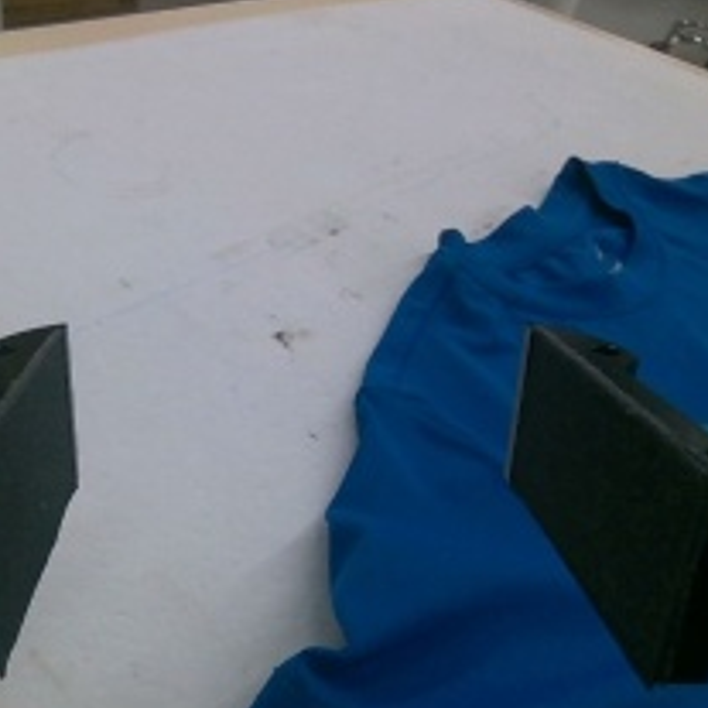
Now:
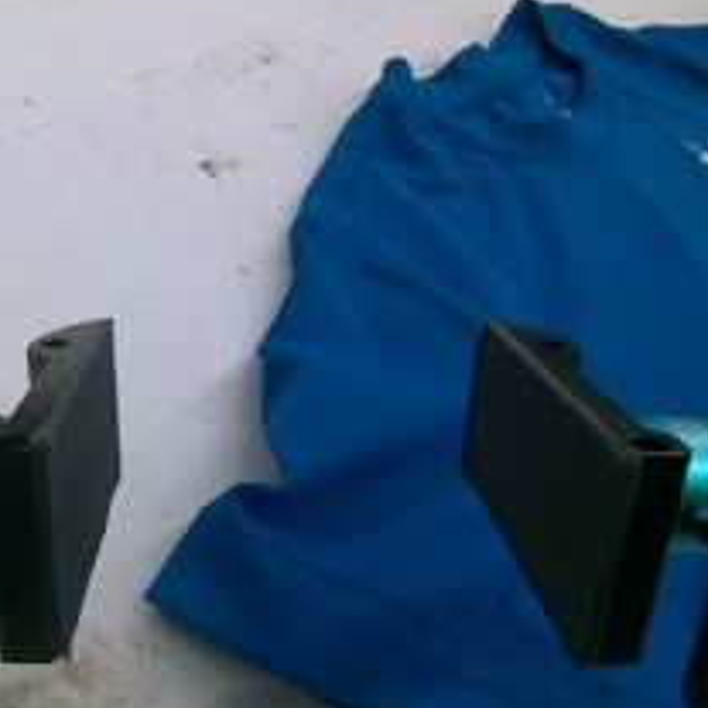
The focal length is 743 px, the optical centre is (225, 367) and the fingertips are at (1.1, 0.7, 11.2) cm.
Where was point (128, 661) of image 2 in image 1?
out of view
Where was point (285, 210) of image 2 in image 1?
[351, 376]
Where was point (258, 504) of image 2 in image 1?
[325, 667]
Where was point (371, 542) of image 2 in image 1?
[433, 703]
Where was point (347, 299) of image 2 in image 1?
[407, 464]
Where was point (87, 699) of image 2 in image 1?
out of view
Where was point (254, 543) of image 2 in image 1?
[322, 703]
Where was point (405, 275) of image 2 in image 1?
[462, 439]
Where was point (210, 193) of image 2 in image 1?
[282, 362]
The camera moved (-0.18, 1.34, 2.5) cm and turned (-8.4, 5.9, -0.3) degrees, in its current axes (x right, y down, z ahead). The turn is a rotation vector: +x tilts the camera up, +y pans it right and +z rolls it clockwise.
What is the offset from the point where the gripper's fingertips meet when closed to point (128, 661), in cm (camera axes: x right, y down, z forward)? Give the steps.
Match in image 1: out of view, so can't triangulate
Depth ≈ 12.4 cm
Right of the camera = (x - centre x) * depth / focal length = (128 - 225) * 12.4 / 743 = -1.6 cm
Down from the camera = (y - centre y) * depth / focal length = (661 - 367) * 12.4 / 743 = 4.9 cm
From the fingertips = (right, down, depth) - fingertips = (-1.6, 4.9, 12.4) - (1.1, 0.7, 11.2) = (-2.7, 4.2, 1.2) cm
Between the fingers? no
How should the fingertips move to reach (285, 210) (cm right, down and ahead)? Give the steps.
Match in image 1: (351, 376)
Lens distortion: small
Corrected for the turn = (351, 376) rotated by (8.4, -5.9, 0.3) degrees = (274, 267)
Disparity in y = 267 - 210 = 57 px
Pixels from centre = 267 - 367 = -100 px
Depth = (focal length * move down - pixels from centre * move ahead) / disparity = (743 * 1.34 - (-100) * 2.5) / 57 = (995.62 - (-250)) / 57 = 1245.62 / 57 = 21.9 cm
Right of the camera = (x - centre x) * depth / focal length = (285 - 225) * 21.9 / 743 = 1.8 cm
Down from the camera = (y - centre y) * depth / focal length = (210 - 367) * 21.9 / 743 = -4.6 cm
From the fingertips = (right, down, depth) - fingertips = (1.8, -4.6, 21.9) - (1.1, 0.7, 11.2) = (0.7, -5.3, 10.7) cm
Between the fingers? no
